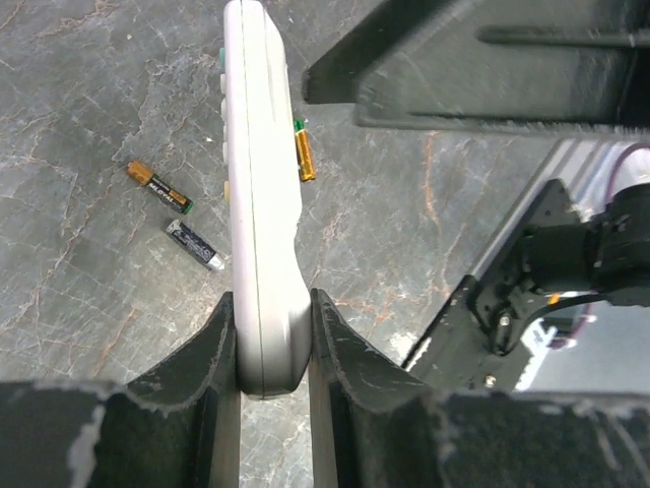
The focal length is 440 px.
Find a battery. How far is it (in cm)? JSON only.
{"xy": [179, 231], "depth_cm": 25.9}
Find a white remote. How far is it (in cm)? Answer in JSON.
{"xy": [271, 292], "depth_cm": 11.0}
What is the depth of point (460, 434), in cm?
3.2
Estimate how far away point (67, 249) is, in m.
0.24
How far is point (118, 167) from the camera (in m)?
0.25
